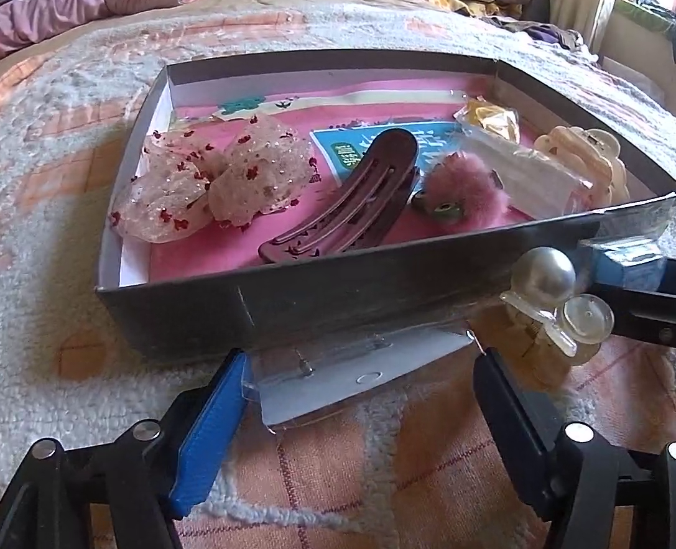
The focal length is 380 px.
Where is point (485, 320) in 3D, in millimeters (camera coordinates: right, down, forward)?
(57, 18, 140)

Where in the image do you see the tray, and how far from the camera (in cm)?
[361,277], 11.3 cm

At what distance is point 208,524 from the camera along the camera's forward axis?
85mm

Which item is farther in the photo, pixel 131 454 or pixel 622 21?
pixel 622 21

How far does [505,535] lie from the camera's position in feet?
0.279

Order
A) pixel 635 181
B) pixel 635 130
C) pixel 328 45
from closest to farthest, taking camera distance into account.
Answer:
pixel 635 181, pixel 635 130, pixel 328 45

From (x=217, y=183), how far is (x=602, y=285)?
5.88 inches

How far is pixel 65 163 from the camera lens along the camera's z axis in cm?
20.6

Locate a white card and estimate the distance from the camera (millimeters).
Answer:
[341, 382], 119 millimeters

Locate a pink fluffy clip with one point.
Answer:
[461,184]

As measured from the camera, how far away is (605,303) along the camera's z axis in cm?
11.3

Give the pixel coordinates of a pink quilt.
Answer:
(50, 8)

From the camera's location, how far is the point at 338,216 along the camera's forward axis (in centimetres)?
16.1

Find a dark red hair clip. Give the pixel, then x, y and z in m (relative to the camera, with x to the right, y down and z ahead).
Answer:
(354, 202), at (0.007, -0.031, 0.166)

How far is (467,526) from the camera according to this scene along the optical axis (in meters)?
0.088

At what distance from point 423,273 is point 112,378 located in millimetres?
112

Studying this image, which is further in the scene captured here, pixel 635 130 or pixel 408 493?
pixel 635 130

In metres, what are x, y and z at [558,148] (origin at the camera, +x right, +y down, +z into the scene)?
(0.140, -0.080, 0.206)

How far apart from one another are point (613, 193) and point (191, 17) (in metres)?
0.645

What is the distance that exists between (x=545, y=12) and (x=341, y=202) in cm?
191.9

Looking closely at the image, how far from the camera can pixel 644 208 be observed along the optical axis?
0.143 metres

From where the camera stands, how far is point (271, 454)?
0.337ft
